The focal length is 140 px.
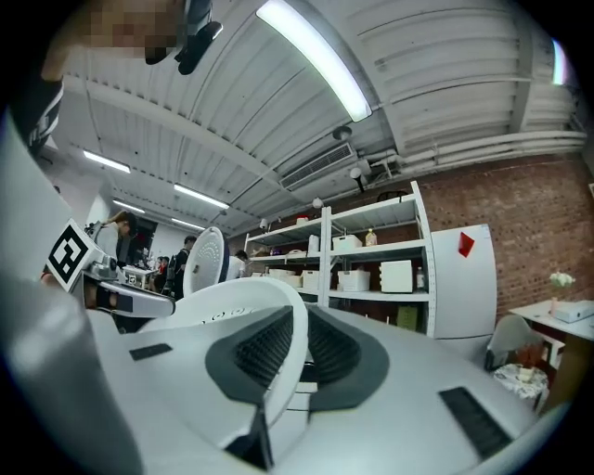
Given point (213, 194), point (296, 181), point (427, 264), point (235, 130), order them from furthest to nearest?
point (213, 194) > point (296, 181) > point (235, 130) > point (427, 264)

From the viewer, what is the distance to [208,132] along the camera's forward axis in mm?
1419

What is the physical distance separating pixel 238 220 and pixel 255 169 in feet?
9.220

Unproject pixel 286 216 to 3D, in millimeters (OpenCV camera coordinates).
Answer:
(-328, -503, 3162)

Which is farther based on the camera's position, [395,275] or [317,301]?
[317,301]

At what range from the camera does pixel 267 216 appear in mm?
3749

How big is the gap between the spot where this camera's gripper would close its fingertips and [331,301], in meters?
1.728

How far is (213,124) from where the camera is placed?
4.467 ft

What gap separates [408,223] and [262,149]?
7.313 ft

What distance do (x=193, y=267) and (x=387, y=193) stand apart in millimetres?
1542

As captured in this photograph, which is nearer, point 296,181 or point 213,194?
point 296,181

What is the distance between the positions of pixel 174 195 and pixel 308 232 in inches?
145.85

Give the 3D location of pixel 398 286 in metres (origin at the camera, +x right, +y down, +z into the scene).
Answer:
(0.783, 0.381, 0.959)

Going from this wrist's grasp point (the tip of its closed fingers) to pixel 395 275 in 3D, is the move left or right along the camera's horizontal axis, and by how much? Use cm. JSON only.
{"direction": "right", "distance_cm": 78.0}

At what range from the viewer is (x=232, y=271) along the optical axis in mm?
2048

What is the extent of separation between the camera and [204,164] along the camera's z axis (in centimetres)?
204.9

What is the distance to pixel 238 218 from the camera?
429.1 centimetres

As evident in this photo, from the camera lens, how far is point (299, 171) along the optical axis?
1.945 m

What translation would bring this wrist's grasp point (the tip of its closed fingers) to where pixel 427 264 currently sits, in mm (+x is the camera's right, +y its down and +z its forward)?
(956, 144, 725)

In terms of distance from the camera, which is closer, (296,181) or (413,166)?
(413,166)

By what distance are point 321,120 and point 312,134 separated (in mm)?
239

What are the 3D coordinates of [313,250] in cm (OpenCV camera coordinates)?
(15.7, 14.3, 174.9)

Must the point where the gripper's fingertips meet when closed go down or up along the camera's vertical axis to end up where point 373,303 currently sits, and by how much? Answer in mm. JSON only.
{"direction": "down", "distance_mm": 755}

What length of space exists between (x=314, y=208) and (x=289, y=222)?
2.200ft

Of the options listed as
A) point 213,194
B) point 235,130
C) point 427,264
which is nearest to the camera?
point 427,264

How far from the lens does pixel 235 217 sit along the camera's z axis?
166.07 inches

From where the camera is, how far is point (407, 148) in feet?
4.779
